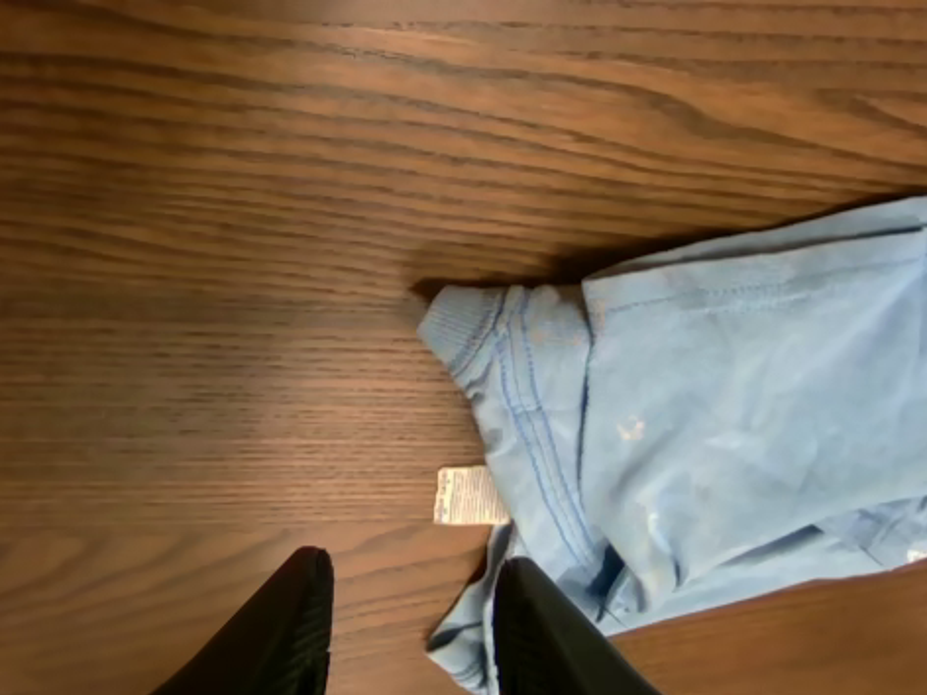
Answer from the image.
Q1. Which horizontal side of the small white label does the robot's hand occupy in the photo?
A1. left

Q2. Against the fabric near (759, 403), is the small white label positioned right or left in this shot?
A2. left

